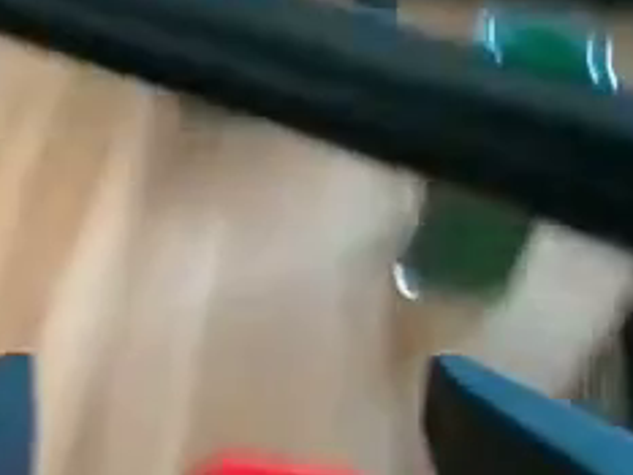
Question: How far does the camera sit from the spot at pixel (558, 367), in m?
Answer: 0.335 metres

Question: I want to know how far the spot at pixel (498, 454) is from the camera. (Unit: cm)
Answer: 9.2 centimetres

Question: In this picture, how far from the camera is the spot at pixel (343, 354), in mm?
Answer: 325 millimetres

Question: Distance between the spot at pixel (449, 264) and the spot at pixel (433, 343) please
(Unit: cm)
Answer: 3.7 centimetres

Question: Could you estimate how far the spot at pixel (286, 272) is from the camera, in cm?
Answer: 34.5 centimetres

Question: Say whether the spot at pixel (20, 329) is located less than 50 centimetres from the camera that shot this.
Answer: yes

